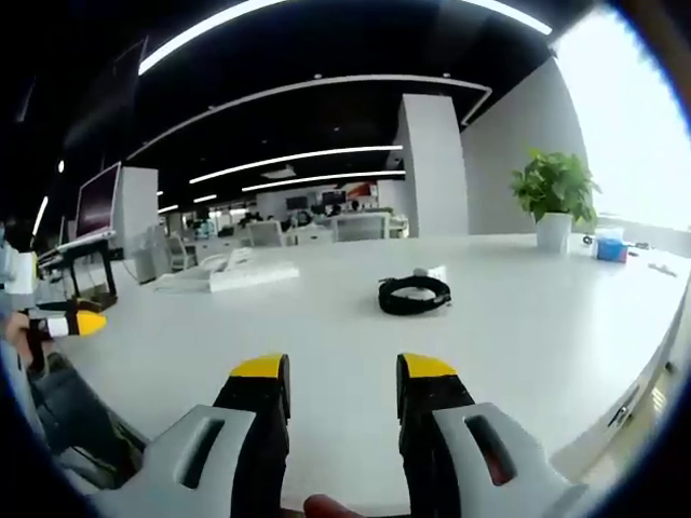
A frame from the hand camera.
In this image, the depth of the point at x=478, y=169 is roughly 2.98 metres.
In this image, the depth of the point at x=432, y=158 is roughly 2.46 metres.
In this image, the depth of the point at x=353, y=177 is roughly 4.56 metres.
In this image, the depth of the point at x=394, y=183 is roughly 4.59 metres.
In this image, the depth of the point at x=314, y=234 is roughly 2.56 metres.
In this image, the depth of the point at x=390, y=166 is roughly 4.47 metres.
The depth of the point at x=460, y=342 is 0.20 metres.
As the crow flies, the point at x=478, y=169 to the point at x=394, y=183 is 1.94 metres.
